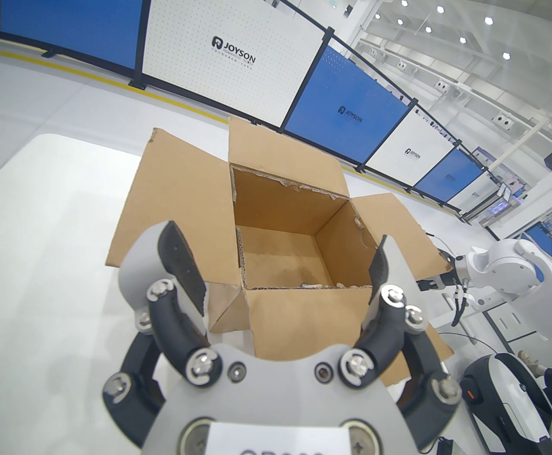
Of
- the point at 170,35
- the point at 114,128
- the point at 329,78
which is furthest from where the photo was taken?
the point at 329,78

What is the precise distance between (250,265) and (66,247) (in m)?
0.305

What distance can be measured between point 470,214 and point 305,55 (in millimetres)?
5162

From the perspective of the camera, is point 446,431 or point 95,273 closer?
point 95,273

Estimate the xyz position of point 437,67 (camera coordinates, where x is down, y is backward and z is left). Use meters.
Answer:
(-4.291, -5.071, -4.189)

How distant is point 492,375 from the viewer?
1.121 m

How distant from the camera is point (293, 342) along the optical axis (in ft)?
0.681

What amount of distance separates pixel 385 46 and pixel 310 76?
16.620ft

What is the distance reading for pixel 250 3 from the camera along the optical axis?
155.5 centimetres

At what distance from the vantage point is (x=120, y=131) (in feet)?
4.385

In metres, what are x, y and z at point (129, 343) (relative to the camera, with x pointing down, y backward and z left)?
(0.159, -0.270, 0.209)

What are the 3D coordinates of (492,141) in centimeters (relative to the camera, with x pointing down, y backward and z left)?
(-213.2, -461.1, -518.8)

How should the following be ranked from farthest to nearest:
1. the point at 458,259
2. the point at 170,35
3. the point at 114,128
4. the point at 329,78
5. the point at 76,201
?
the point at 329,78 → the point at 170,35 → the point at 114,128 → the point at 458,259 → the point at 76,201

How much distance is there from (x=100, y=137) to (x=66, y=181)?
4.034 feet

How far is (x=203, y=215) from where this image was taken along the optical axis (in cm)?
24.3

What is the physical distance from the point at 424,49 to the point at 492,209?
4477 millimetres

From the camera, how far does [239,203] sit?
0.439 m

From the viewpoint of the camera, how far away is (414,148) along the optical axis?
3.021 meters

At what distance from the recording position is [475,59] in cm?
455.2

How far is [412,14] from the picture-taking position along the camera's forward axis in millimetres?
4603

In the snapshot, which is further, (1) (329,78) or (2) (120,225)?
(1) (329,78)

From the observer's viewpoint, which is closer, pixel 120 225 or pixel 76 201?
pixel 120 225

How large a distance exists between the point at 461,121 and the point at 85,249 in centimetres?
750.1
